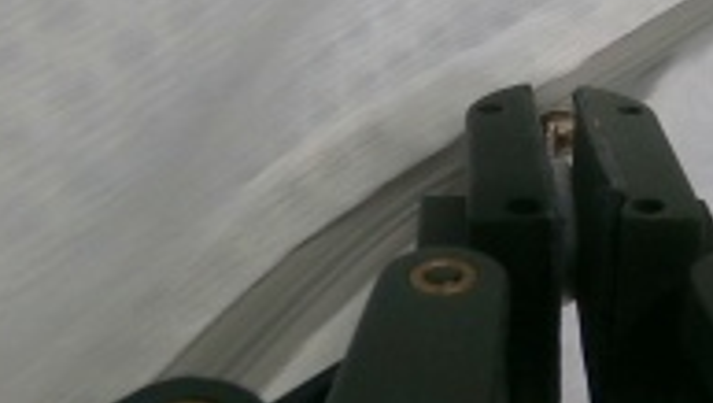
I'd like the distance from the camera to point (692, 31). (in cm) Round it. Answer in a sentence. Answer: I'd estimate 14 centimetres.
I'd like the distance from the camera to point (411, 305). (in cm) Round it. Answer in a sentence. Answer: I'd estimate 7 centimetres.
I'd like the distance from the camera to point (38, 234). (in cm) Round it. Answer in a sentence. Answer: I'd estimate 10 centimetres.
